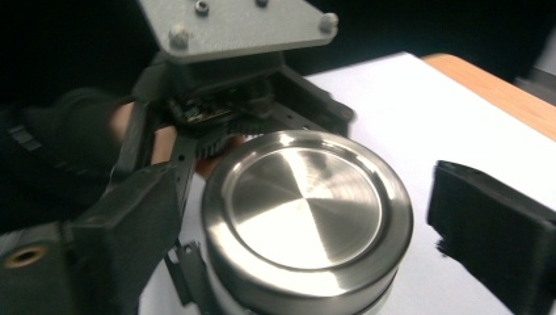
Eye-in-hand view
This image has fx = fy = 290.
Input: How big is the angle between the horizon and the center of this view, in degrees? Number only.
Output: 43
